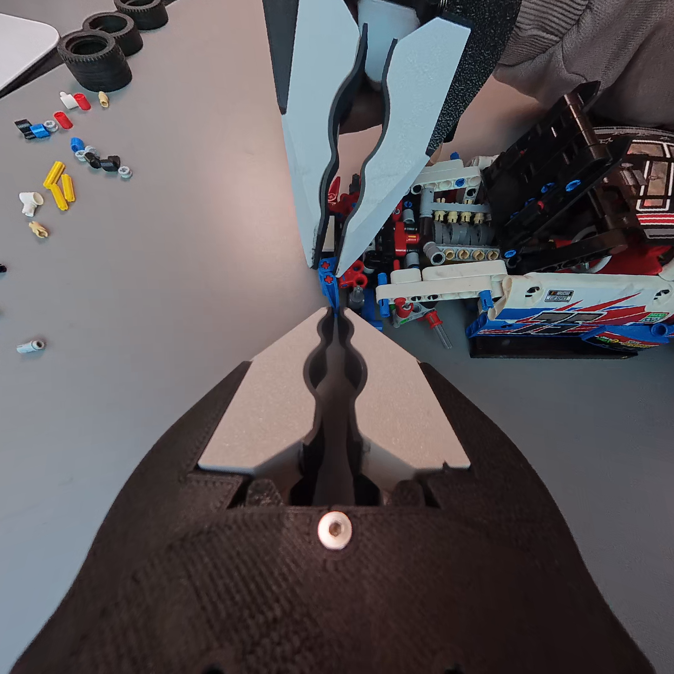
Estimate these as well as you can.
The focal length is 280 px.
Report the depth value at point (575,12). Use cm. Roughly 15.6 cm from the viewpoint.
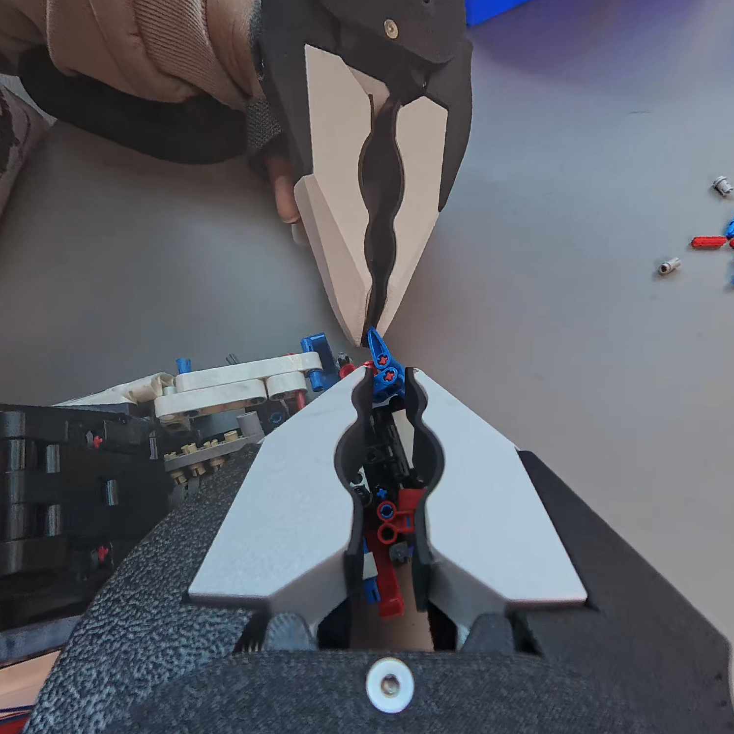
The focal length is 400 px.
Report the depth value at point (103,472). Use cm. Roughly 11.5 cm from the viewpoint.
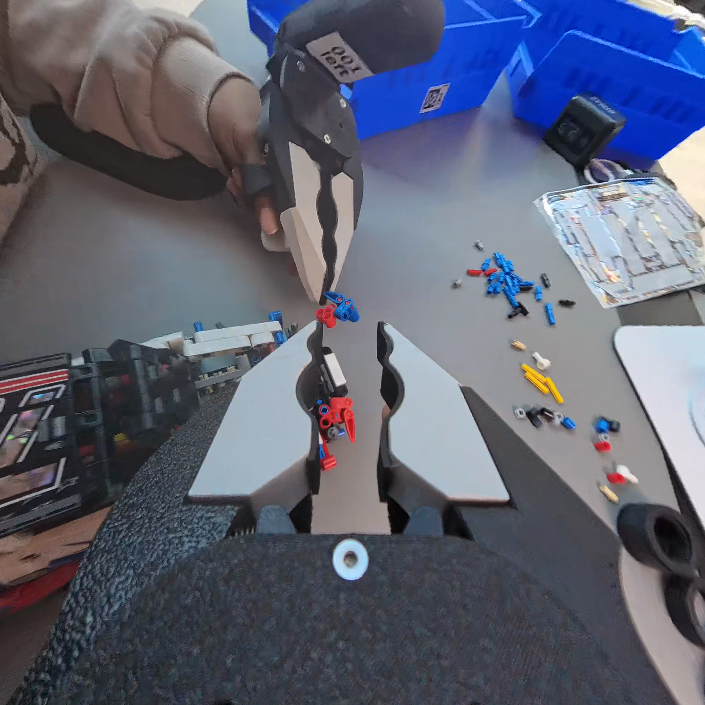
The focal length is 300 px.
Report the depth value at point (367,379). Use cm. Roughly 23.9 cm from the viewpoint.
